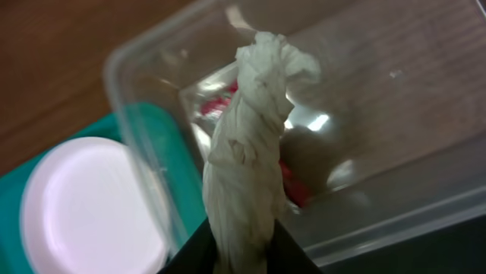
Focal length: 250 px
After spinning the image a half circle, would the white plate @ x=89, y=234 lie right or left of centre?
right

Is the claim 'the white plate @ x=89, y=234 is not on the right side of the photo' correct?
yes

